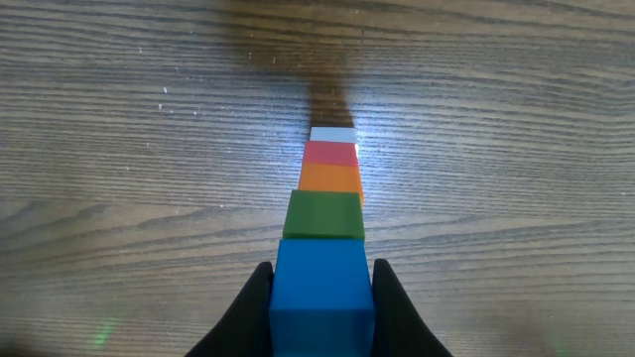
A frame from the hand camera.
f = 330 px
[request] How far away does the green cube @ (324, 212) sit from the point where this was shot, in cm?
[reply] 10.6 centimetres
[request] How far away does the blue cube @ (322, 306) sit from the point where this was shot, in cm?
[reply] 7.6 centimetres
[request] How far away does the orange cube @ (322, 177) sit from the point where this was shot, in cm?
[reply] 13.7 centimetres
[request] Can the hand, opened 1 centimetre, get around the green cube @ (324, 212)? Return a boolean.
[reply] false
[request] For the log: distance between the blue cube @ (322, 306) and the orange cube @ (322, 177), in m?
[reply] 0.069 metres
